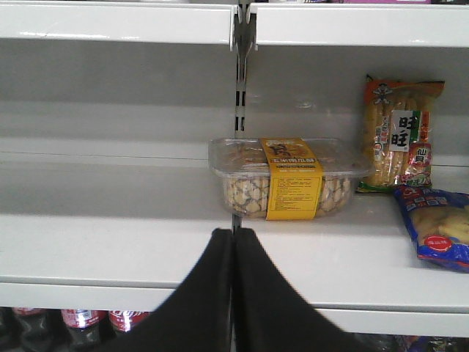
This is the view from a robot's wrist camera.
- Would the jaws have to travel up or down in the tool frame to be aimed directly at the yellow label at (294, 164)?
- down
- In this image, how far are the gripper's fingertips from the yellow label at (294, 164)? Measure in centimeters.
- approximately 41.0 cm
